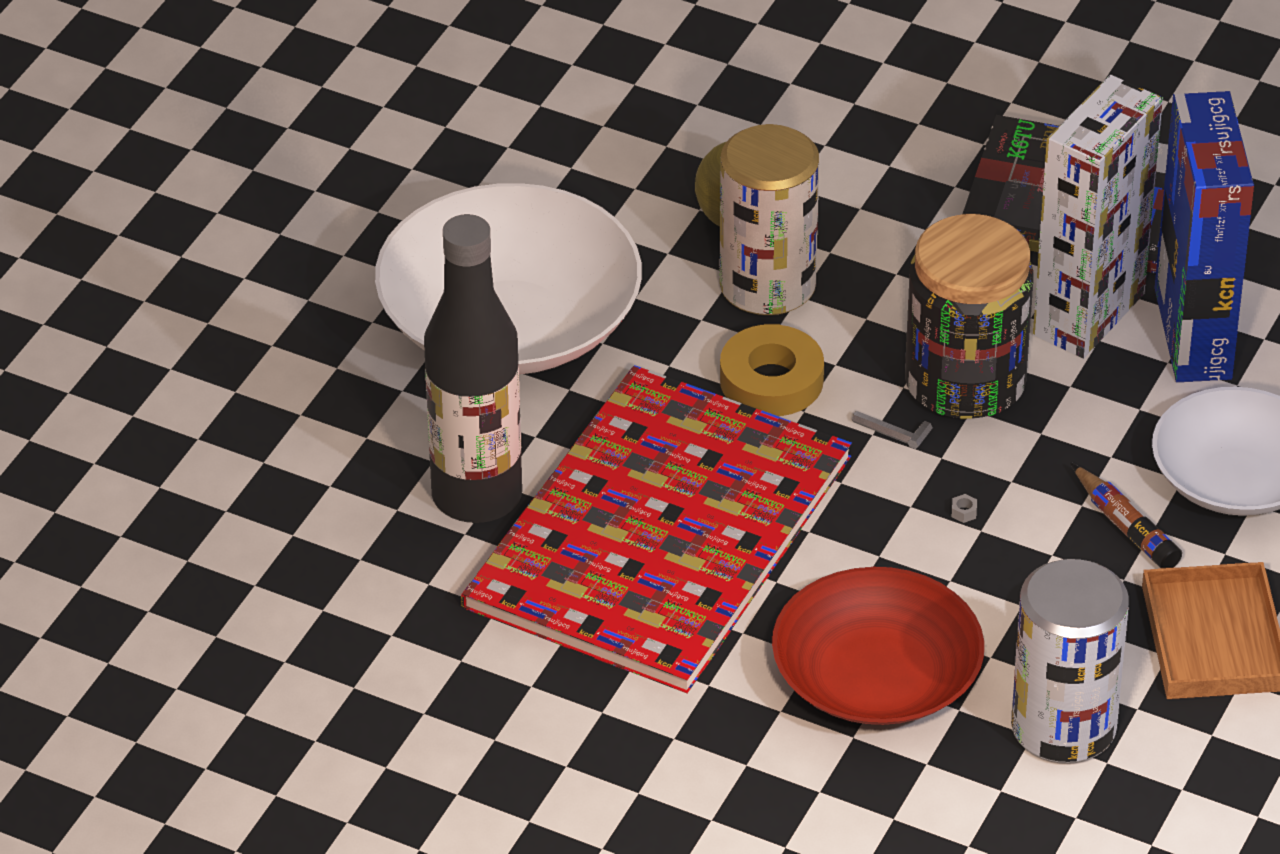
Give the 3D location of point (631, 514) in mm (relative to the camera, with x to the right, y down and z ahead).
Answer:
(-6, 57, 3154)

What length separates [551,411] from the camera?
3.24 m

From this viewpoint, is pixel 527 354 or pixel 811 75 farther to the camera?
pixel 811 75

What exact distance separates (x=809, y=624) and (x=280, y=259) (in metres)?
0.51

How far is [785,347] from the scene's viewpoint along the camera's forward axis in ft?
10.69

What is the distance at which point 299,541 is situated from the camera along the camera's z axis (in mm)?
3157

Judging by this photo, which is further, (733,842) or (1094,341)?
(1094,341)

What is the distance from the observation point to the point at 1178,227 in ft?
10.53

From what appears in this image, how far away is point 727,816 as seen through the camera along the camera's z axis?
9.801 ft

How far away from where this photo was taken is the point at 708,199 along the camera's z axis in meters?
3.34

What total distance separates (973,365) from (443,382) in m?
0.36

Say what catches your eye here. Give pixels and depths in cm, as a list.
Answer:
- bottle (472, 384): 308.0 cm
- can (768, 219): 324.1 cm

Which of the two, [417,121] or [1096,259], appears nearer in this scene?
[1096,259]

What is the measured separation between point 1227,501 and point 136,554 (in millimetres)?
713

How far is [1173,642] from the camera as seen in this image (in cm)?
308.5

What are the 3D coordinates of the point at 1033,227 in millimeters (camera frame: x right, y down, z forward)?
(272, -138, 3355)

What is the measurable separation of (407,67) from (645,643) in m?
0.60

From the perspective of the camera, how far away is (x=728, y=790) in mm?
3002
